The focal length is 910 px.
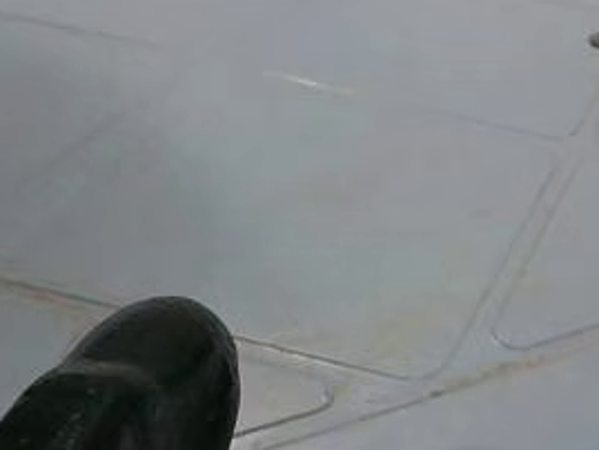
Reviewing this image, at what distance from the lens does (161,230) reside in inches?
8.29

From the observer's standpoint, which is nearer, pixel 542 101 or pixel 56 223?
pixel 56 223

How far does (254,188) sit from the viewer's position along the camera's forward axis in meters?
0.226

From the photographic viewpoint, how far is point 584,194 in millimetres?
230

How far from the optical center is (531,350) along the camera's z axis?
7.11 inches

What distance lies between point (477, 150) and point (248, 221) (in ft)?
0.232

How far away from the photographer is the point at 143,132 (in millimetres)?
245

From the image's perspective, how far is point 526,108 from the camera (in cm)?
26.7

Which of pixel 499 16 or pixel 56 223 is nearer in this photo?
pixel 56 223

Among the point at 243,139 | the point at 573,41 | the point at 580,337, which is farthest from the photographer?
the point at 573,41

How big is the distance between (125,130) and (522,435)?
135mm

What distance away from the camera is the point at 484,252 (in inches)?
8.17

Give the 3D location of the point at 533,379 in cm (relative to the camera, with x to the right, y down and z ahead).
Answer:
(4.6, 3.1, 17.4)

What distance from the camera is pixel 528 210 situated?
223mm

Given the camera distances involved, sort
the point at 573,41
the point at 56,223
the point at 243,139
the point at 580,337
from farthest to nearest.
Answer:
1. the point at 573,41
2. the point at 243,139
3. the point at 56,223
4. the point at 580,337

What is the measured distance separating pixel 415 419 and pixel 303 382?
22 mm

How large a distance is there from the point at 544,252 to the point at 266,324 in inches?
2.72

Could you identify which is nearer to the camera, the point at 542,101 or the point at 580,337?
the point at 580,337

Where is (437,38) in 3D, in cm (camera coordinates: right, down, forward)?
(4.7, -6.2, 30.4)

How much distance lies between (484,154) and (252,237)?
7.3 cm

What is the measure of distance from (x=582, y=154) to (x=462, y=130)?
0.035m

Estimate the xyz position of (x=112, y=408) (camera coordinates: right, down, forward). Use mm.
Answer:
(-14, 15, 74)

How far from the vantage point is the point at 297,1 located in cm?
32.4
